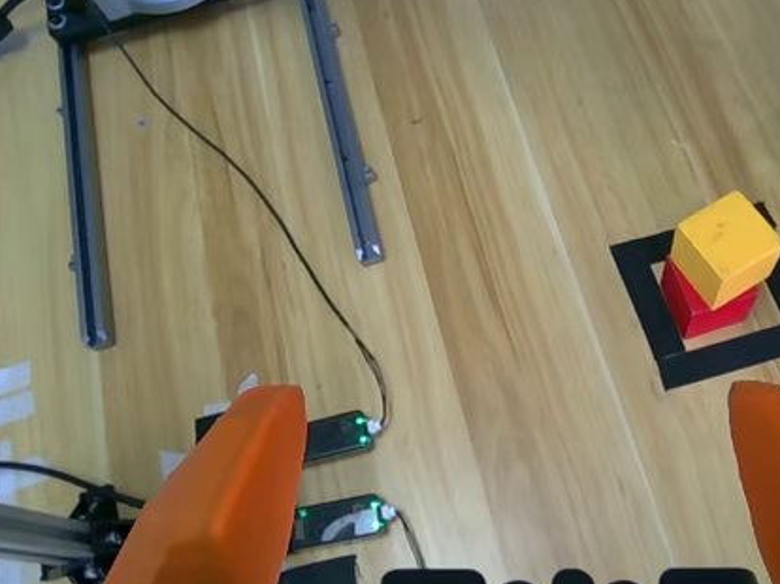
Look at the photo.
Query: Looking at the yellow cube, how wide is it?
Result: 5.0 cm
